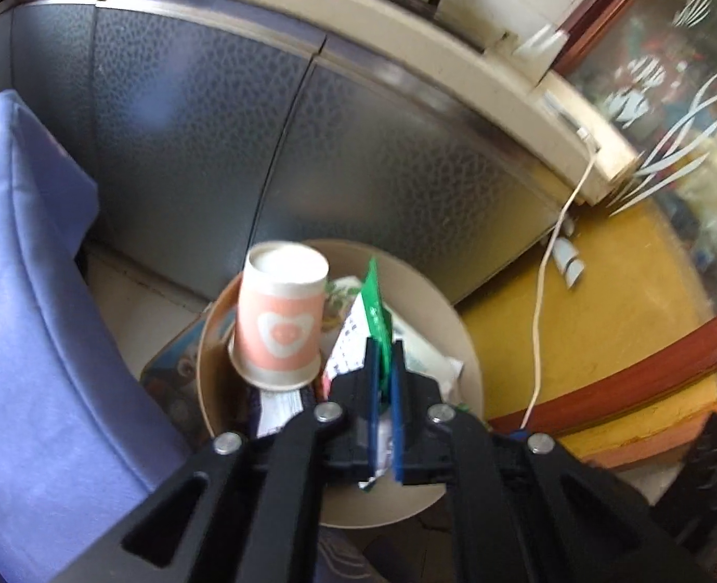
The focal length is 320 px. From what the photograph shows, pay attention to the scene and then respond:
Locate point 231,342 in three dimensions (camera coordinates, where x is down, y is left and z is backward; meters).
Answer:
(0.037, 0.090, -0.214)

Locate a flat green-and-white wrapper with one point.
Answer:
[371,306]

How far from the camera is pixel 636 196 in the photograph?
0.271 metres

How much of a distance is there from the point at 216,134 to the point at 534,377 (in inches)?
20.51

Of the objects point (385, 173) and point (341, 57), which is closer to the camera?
point (341, 57)

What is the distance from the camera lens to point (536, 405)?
314 mm

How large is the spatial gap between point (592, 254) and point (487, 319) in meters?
0.216

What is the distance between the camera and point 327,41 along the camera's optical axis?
0.252 m

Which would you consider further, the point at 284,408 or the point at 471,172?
the point at 471,172

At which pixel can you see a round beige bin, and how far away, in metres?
(460, 331), 0.265 metres

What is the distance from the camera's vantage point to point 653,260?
237 millimetres

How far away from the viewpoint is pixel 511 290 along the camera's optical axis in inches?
18.89

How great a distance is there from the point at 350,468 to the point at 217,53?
1.338ft

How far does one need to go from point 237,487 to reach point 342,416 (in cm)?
3.3

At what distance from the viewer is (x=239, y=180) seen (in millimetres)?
421

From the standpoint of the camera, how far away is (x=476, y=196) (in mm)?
369

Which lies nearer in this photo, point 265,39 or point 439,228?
point 265,39

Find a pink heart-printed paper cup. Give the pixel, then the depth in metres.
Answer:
(281, 321), 0.191 metres

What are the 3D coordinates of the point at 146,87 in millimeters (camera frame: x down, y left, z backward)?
(-275, 303, -304)

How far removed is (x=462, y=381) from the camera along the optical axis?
256mm
